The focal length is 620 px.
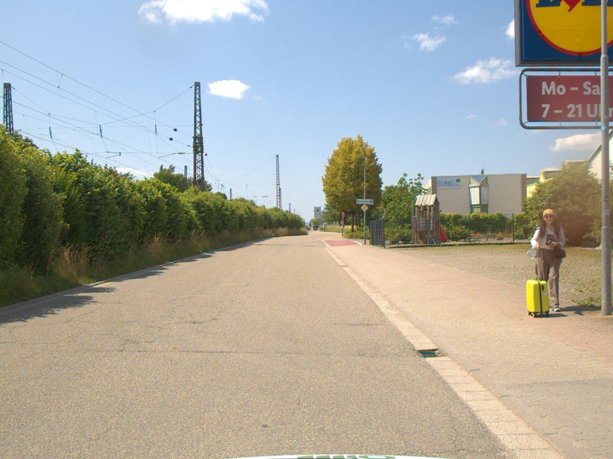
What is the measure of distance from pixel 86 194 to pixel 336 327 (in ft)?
37.5

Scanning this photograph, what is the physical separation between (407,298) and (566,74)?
5280 millimetres

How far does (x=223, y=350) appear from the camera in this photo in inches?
299

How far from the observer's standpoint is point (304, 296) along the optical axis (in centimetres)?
1320

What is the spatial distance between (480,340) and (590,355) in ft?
4.73

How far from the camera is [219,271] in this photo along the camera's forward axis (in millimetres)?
20120

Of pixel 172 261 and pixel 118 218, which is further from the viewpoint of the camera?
pixel 172 261

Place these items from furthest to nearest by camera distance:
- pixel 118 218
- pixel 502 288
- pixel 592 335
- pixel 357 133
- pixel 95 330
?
pixel 357 133 → pixel 118 218 → pixel 502 288 → pixel 95 330 → pixel 592 335

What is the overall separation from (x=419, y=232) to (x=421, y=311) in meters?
34.3

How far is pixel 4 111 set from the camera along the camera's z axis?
2037 inches

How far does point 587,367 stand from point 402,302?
226 inches

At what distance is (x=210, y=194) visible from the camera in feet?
141

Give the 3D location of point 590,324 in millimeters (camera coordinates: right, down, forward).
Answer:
(3961, 1258, 8579)

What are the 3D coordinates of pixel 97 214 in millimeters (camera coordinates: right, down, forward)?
(-6319, -424, 18795)

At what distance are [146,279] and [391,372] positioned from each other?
477 inches

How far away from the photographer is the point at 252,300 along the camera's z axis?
12.4 metres

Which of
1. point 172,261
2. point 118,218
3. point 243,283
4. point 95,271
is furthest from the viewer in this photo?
point 172,261

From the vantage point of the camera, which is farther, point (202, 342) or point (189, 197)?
point (189, 197)

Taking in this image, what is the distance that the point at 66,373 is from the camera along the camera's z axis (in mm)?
6273

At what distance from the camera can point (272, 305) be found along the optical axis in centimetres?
1172

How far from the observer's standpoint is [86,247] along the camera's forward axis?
17.9 m

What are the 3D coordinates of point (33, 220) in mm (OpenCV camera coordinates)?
(-6432, -194, 14655)
